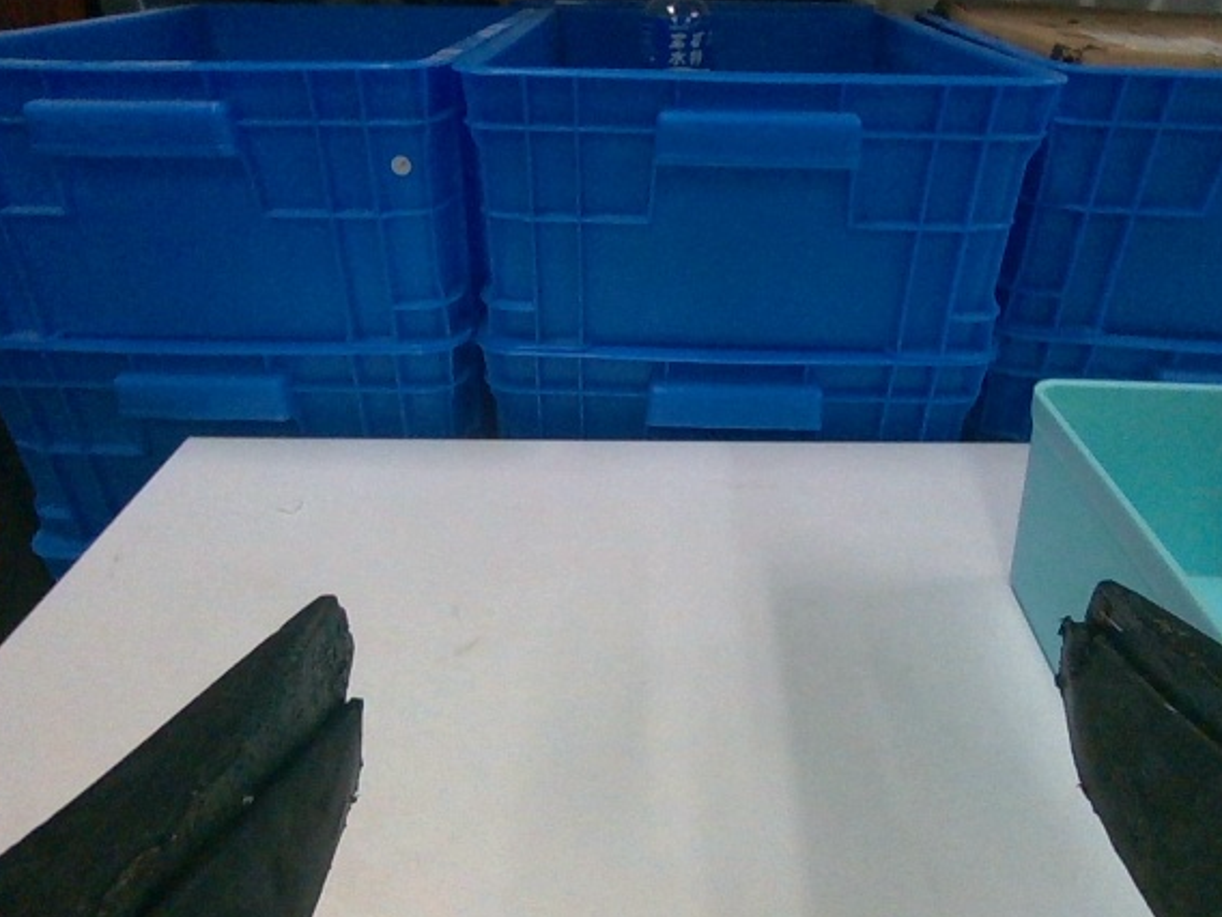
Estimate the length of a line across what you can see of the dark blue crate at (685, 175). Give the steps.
True size ≈ 29.3 cm
Opposite edges: (483, 172), (1021, 180)
Size in the image = √((1021 - 483)² + (180 - 172)²) = 538 px
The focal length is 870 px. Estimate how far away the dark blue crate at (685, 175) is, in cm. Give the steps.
Depth = focal length · true size / size in the image = 870 · 29.3 / 538 = 47.4 cm
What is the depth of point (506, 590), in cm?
41.8
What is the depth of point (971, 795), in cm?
31.9
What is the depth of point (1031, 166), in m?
0.52
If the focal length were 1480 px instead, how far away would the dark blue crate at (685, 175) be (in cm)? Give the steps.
Depth = focal length · true size / size in the image = 1480 · 29.3 / 538 = 80.6 cm
